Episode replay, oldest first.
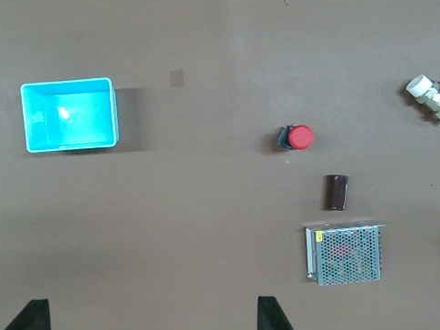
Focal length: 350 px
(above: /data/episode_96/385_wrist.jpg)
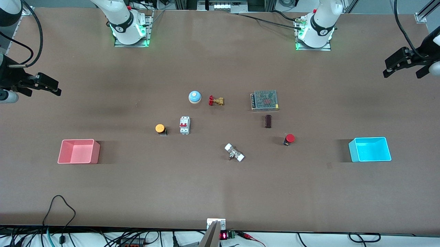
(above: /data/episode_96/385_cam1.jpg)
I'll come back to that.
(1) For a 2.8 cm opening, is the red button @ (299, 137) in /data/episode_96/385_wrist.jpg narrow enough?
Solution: Nope.
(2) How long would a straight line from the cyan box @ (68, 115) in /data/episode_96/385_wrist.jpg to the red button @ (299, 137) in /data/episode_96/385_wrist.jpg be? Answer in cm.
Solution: About 39.2 cm.
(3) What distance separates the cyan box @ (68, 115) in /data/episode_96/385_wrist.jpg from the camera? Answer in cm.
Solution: About 61.9 cm.
